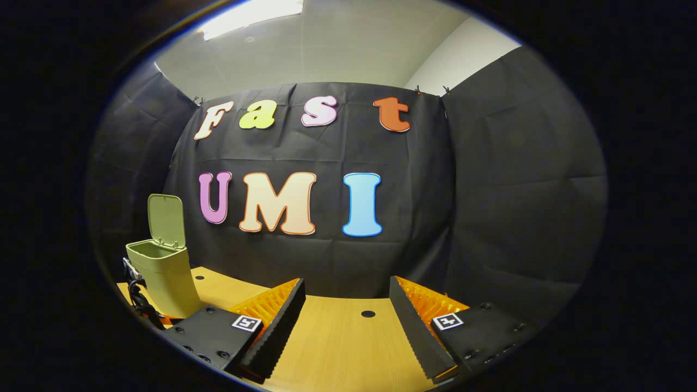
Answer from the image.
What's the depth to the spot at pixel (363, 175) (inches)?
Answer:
30.4
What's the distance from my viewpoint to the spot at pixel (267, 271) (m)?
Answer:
0.717
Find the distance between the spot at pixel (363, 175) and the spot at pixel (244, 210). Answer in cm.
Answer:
60.8
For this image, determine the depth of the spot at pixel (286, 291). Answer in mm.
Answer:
120
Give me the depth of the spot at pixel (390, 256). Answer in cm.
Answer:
72.4
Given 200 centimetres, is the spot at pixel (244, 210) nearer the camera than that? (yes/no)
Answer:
Yes.
